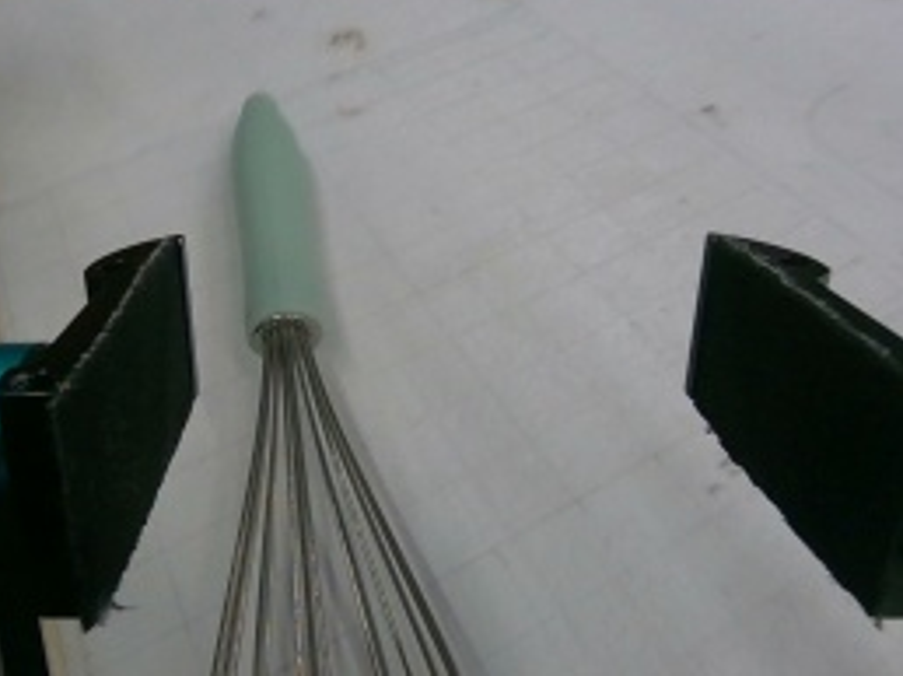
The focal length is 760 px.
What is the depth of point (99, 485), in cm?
7.0
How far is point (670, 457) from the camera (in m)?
0.192
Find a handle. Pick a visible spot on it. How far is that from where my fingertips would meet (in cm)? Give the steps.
Where the fingertips would meet: pixel (423, 313), depth ≈ 11.2 cm
Handle: pixel (278, 232), depth ≈ 23.2 cm
Ahead = object depth - fingertip depth = 23.2 - 11.2 = 12.0 cm
Right of the fingertips ≈ -3.5 cm
Down from the fingertips ≈ -1.6 cm
Total distance = √(ahead² + right² + down²) = √(12.0² + (-3.5)² + (-1.6)²) = 12.6 cm
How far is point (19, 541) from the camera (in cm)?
6.6
